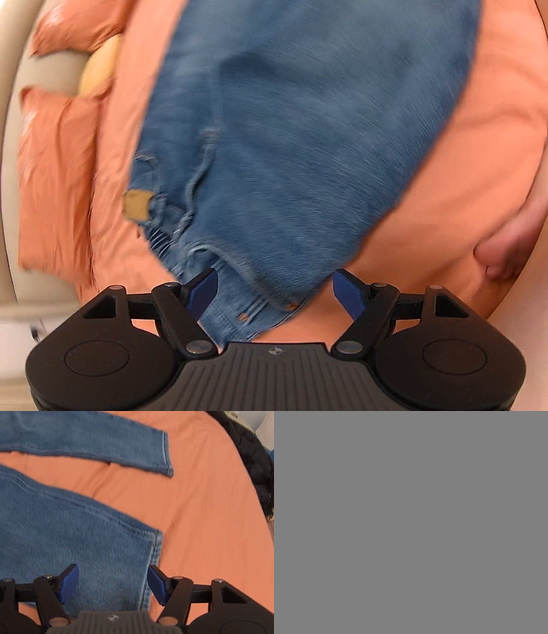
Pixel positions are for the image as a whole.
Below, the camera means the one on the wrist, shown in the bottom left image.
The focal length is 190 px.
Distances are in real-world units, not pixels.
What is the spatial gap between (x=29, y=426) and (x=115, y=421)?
0.211 metres

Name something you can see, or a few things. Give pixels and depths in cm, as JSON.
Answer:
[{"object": "orange bed", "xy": [203, 505], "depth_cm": 39.0}, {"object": "black jacket", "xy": [253, 455], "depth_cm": 83.9}]

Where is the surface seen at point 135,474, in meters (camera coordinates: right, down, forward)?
(-0.001, -0.095, 0.355)

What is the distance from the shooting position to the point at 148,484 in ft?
1.166

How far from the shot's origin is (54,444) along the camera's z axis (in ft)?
1.074

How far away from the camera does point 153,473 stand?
373 millimetres

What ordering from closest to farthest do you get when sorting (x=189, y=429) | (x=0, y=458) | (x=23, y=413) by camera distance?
1. (x=0, y=458)
2. (x=23, y=413)
3. (x=189, y=429)

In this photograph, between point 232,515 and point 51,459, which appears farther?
point 232,515

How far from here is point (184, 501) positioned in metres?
0.371

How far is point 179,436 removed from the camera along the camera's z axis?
1.626 ft

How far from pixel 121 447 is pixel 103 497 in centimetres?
14.5

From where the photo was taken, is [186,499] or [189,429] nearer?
[186,499]

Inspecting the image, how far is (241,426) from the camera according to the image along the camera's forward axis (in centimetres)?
92.5

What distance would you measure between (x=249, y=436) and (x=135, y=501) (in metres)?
1.052

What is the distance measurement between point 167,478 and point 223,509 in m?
0.159

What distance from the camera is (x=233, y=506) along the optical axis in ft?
1.425

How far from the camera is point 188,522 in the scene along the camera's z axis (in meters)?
0.350

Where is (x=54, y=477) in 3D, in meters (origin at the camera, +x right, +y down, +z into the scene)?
(-0.141, -0.079, 0.290)
